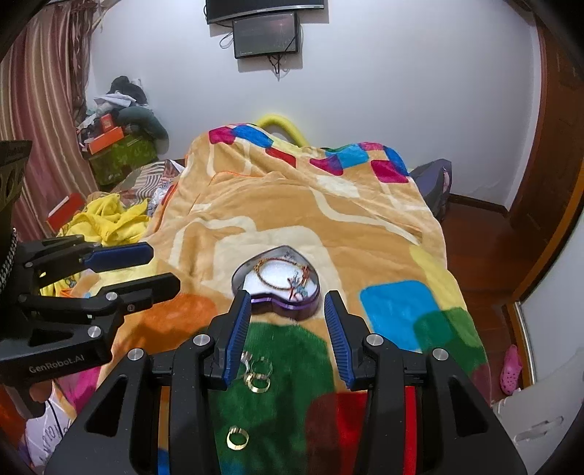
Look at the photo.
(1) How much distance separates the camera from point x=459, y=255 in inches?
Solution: 42in.
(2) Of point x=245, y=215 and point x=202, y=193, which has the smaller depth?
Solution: Point x=245, y=215.
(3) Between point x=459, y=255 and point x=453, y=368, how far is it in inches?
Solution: 56in.
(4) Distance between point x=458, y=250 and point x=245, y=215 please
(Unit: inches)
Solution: 53in.
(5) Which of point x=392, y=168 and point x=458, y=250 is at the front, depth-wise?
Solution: Point x=392, y=168.
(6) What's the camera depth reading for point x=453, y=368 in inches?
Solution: 2in.
